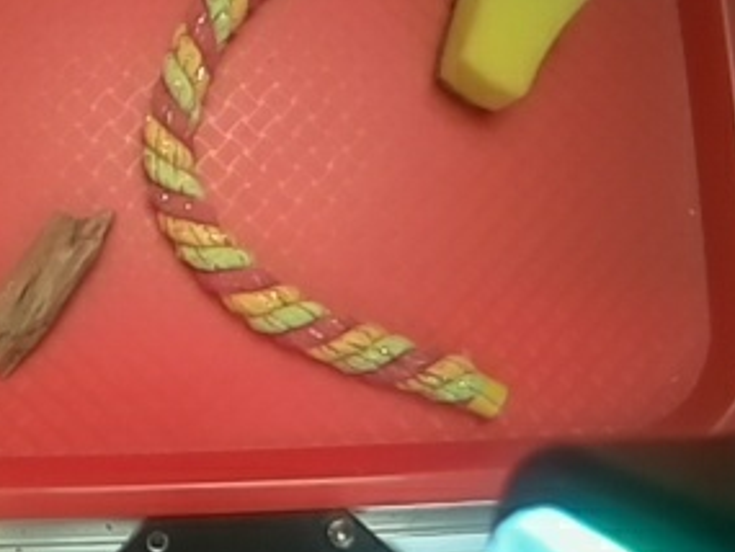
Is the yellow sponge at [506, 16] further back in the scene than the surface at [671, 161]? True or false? false
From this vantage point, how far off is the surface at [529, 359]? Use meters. approximately 0.306 m
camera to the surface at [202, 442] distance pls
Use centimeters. approximately 27.9 cm
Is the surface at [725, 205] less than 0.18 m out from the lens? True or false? false
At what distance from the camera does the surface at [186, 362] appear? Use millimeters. approximately 279 mm
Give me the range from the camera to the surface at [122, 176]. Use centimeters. approximately 28.0 cm
